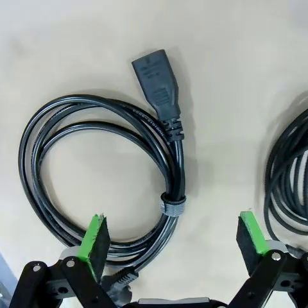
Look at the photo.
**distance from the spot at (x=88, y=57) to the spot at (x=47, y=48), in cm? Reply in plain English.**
The 3D distance between the spot at (x=88, y=57) and the spot at (x=47, y=48) comes to 3.7 cm.

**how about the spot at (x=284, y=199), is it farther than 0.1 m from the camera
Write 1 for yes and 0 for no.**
1

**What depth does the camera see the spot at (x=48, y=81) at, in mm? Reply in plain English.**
The spot at (x=48, y=81) appears at a camera distance of 166 mm.

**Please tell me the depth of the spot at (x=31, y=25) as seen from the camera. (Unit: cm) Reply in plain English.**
The spot at (x=31, y=25) has a depth from the camera of 15.1 cm.

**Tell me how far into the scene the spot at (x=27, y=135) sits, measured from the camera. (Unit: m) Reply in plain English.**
The spot at (x=27, y=135) lies at roughly 0.174 m from the camera.

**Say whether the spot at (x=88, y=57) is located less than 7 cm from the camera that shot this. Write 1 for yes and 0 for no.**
0

